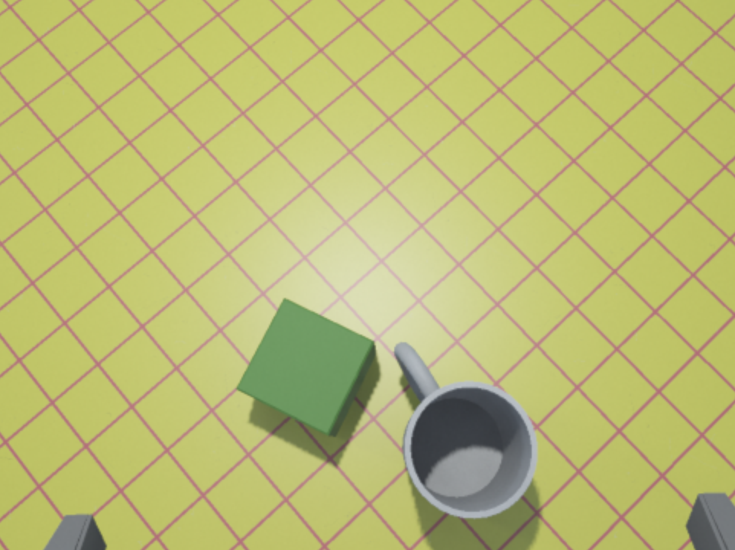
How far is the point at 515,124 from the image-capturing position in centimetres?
52.2

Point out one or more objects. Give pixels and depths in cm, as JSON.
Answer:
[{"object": "mug", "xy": [465, 442], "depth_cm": 46.8}, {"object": "cube", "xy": [307, 367], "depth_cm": 42.6}]

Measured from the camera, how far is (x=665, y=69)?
1.731 feet

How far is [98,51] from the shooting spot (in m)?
0.547

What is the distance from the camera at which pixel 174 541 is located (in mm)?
465

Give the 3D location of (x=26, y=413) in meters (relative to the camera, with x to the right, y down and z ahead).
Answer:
(-0.228, 0.093, 0.487)

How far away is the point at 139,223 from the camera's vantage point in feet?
1.687

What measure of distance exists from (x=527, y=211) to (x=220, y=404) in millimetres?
251

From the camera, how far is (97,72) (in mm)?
543

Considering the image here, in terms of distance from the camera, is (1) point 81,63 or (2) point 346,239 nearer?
(2) point 346,239

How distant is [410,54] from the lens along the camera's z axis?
53.7cm

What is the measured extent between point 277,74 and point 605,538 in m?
0.395

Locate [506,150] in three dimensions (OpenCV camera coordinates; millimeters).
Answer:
(101, -91, 517)

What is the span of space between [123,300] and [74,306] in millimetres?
34

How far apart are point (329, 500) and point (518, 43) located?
35.6cm

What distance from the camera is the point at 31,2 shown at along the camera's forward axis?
558mm
